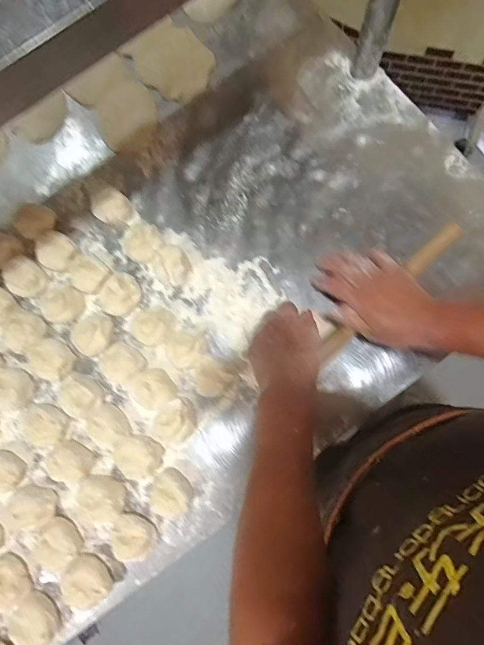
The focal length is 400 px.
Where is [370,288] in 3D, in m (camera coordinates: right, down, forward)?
(0.155, -0.041, 0.484)

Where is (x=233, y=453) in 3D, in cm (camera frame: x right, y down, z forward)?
(-1.1, 16.2, 49.9)

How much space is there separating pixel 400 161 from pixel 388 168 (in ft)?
0.066

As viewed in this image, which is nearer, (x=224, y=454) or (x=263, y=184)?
(x=224, y=454)

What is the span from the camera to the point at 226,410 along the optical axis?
0.510 metres

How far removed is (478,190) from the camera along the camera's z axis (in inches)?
21.58

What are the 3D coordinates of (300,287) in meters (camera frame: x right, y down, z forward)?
(0.079, -0.047, 0.541)

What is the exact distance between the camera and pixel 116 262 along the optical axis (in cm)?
55.3

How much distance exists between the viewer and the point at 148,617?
1.191m

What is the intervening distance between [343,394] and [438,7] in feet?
3.488

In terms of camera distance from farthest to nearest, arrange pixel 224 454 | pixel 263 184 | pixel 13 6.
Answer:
1. pixel 263 184
2. pixel 224 454
3. pixel 13 6

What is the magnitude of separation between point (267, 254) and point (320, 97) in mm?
252

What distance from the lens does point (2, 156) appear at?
57.0 centimetres

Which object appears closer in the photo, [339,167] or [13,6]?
[13,6]

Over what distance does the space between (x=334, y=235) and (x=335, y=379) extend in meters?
0.195

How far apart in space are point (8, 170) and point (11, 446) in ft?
1.248

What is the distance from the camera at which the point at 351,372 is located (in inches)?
20.13

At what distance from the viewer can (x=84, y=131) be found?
0.584 m

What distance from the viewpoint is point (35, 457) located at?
509 mm

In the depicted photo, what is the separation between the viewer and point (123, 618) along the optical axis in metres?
1.166

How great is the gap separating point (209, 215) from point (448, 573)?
476 millimetres

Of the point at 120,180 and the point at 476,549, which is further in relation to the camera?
the point at 120,180

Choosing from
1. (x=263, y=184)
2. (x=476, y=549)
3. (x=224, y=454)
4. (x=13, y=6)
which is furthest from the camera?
(x=263, y=184)
